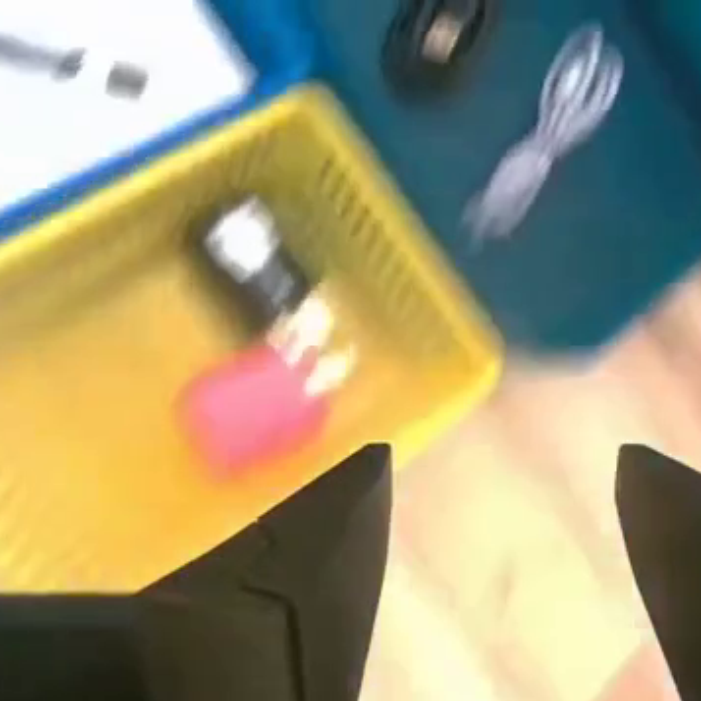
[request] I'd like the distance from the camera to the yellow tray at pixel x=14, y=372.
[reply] 0.216 m from the camera.
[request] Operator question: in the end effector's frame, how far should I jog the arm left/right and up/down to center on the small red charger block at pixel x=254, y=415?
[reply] In the gripper's frame, pointing the fingers straight at the small red charger block at pixel x=254, y=415 calls for a shift of 0.074 m to the left and 0.036 m down.
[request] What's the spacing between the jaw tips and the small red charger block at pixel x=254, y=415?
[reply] Around 0.126 m to the small red charger block at pixel x=254, y=415.
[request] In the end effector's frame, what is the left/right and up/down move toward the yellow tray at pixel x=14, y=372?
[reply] Aligning the claw with the yellow tray at pixel x=14, y=372 in the end effector's frame takes 0.158 m to the left and 0.025 m down.
